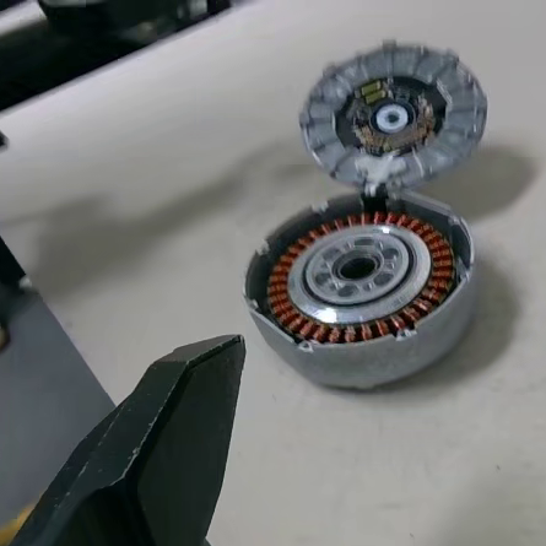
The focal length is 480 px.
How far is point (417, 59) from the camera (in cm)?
24.7
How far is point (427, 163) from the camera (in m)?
0.223
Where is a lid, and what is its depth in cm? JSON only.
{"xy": [392, 114], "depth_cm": 24.0}
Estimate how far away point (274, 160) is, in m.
0.321
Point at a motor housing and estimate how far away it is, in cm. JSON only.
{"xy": [360, 287], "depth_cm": 18.6}
